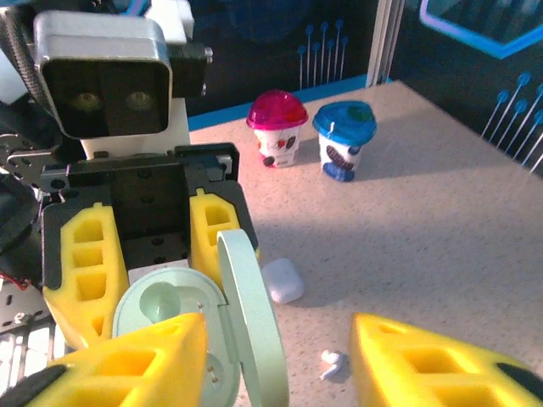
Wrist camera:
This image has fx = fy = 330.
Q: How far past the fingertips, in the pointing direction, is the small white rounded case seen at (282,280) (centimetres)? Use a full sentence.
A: In the pointing direction, the distance still to close between the jaws and the small white rounded case seen at (282,280) is 26.4 centimetres.
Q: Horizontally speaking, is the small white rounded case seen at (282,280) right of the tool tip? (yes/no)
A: Yes
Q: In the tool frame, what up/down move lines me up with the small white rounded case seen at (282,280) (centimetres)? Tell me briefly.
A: It's 19.4 centimetres down.
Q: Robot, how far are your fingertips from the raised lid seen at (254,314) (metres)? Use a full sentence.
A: Right now, the raised lid seen at (254,314) is 0.009 metres from the gripper tips.
